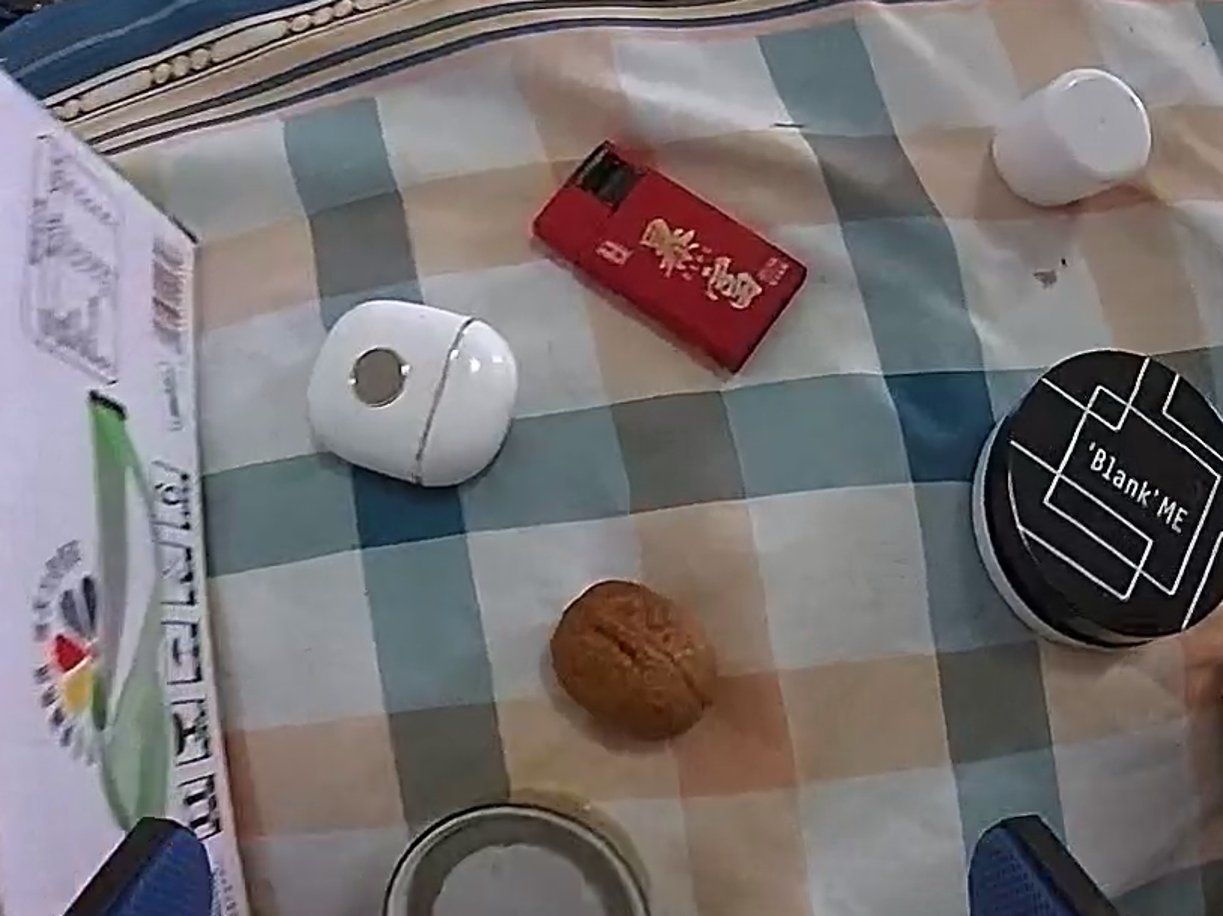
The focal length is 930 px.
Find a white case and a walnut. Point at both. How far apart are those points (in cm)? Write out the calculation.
White case: pixel (410, 392), depth ≈ 22.7 cm
Walnut: pixel (634, 661), depth ≈ 21.0 cm
Gap in the image plane ≈ 8.5 cm
Depth gap = 22.7 - 21.0 = 1.7 cm
Total distance = sqrt(gap in the image plane^2 + depth gap^2) = sqrt(8.5^2 + 1.7^2) = 8.7 cm
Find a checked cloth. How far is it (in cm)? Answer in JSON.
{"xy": [821, 763], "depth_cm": 22.3}
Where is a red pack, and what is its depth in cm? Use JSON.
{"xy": [670, 254], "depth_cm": 23.4}
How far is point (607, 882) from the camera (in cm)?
20.9
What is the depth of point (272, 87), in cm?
25.0
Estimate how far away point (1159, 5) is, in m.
0.205
